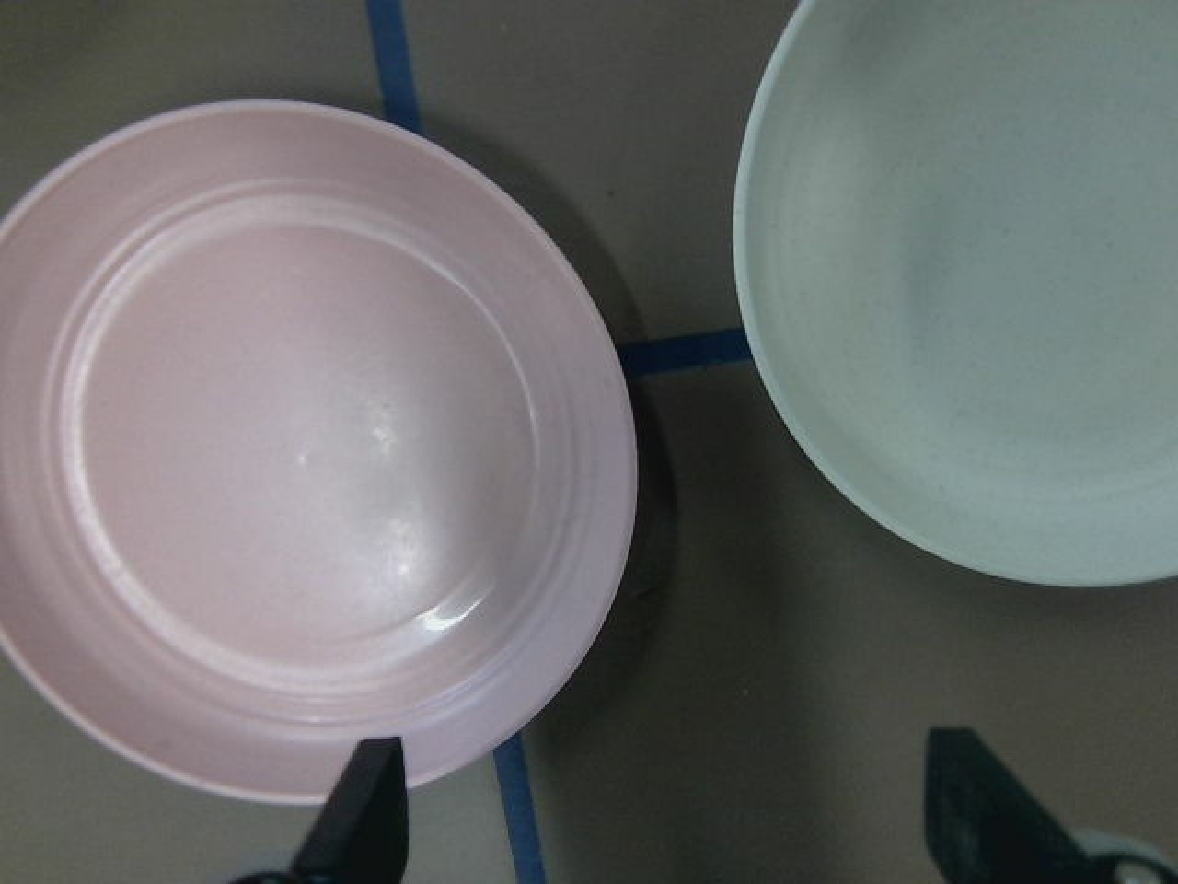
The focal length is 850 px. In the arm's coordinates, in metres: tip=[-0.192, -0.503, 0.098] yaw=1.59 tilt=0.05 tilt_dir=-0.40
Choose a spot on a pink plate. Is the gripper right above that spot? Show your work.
Pink plate: pixel (317, 428)
Going straight down, the gripper lands at: (642, 572)
Gap right in the image ≈ -0.098 m
Gap up in the image ≈ 0.049 m
Image right, in the arm's axes = (cos(yaw), sin(yaw)) = (cos(1.59), sin(1.59)) = (-0.019, 1.000)
Image up, in the arm's axes = (-sin(yaw), cos(yaw)) = (-1.000, -0.019)
Move = gap right × image right + gap up × image up = -0.098 × (-0.019, 1.000) + 0.049 × (-1.000, -0.019) = (-0.047, -0.099) m
New position = tip + move = (-0.192, -0.503) + (-0.047, -0.099) = (-0.239, -0.602) m
Distance to move = √((-0.047)² + (-0.099)²) = 0.110 m
Lined up (within 0.02 m)? 0.110 ≥ 0.02, so no
